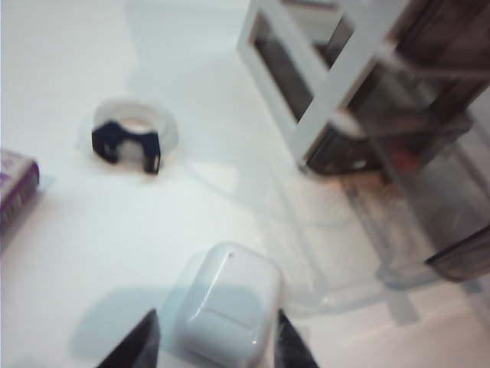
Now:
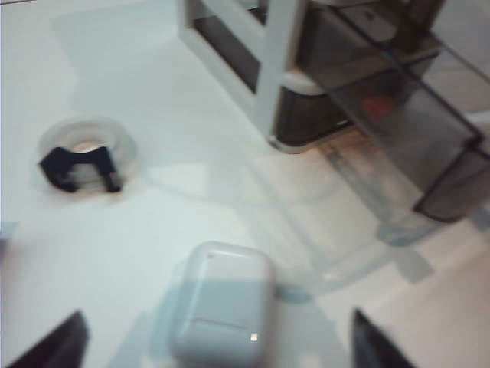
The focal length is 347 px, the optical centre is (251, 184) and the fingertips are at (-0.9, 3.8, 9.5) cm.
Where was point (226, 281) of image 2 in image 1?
[241, 281]
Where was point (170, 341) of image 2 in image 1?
[179, 323]
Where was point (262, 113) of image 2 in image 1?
[300, 139]
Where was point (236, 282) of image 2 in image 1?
[249, 284]
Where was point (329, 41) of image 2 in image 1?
[380, 95]
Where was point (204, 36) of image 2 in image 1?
[263, 56]
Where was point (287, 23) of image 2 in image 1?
[353, 71]
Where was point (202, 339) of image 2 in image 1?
[210, 328]
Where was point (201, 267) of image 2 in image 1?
[221, 263]
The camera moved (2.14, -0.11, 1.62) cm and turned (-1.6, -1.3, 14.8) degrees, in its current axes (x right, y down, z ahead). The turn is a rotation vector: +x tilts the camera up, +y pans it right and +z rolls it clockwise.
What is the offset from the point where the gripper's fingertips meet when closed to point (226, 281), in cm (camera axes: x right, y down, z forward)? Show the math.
Same point in image 1: (241, 281)
Lens distortion: small
Corrected for the turn = (241, 281) rotated by (1.6, 1.3, -14.8) degrees = (273, 269)
Shift in x = 273 - 226 = 47 px
Pixels from centre = 273 - 251 = 22 px
Depth = (focal length × move right - pixels from centre × move ahead) / shift = (347 × 2.14 - 22 × 1.62) / 47 = (742.58 - 35.64) / 47 = 706.94 / 47 = 15.0 cm
Right of the camera = (x - centre x) × depth / focal length = (226 - 251) × 15.0 / 347 = -1.1 cm
Down from the camera = (y - centre y) × depth / focal length = (281 - 184) × 15.0 / 347 = 4.2 cm
From the fingertips = (right, down, depth) - fingertips = (-1.1, 4.2, 15.0) - (-0.9, 3.8, 9.5) = (-0.2, 0.4, 5.5) cm
Between the fingers? no
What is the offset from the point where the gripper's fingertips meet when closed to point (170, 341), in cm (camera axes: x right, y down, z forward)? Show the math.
Same point in image 1: (179, 323)
Lens distortion: small
Corrected for the turn = (179, 323) rotated by (1.6, 1.3, -14.8) degrees = (224, 324)
Shift in x = 224 - 170 = 54 px
Pixels from centre = 224 - 251 = -27 px
Depth = (focal length × move right - pixels from centre × move ahead) / shift = (347 × 2.14 - (-27) × 1.62) / 54 = (742.58 - (-43.74)) / 54 = 786.32 / 54 = 14.6 cm
Right of the camera = (x - centre x) × depth / focal length = (170 - 251) × 14.6 / 347 = -3.4 cm
Down from the camera = (y - centre y) × depth / focal length = (341 - 184) × 14.6 / 347 = 6.6 cm
From the fingertips = (right, down, depth) - fingertips = (-3.4, 6.6, 14.6) - (-0.9, 3.8, 9.5) = (-2.5, 2.8, 5.1) cm
Between the fingers? no
